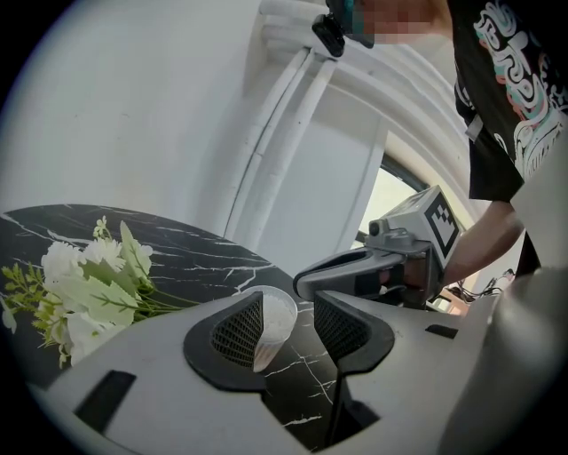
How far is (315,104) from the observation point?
1.931ft

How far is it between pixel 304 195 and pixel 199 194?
663 millimetres

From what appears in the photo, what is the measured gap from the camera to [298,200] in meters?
0.84

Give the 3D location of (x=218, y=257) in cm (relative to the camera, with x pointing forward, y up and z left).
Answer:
(30.2, -7.3, 16.4)

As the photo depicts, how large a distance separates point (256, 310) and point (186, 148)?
2.530 ft

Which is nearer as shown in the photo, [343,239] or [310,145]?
[310,145]

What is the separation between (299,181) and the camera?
0.82m

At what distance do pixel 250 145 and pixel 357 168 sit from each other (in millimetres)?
712

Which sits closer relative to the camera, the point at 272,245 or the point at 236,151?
the point at 236,151

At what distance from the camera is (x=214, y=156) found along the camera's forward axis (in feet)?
2.28

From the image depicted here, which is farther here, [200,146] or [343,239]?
[343,239]

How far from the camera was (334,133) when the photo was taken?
2.567 ft

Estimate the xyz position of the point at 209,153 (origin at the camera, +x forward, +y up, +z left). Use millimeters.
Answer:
(689, 450, 463)

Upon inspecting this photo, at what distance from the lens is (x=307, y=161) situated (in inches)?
31.61

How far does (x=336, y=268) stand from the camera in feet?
0.40

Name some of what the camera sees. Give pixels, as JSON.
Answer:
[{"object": "container", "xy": [271, 324]}]

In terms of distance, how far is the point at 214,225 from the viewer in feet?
2.09

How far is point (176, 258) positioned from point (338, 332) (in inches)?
11.66
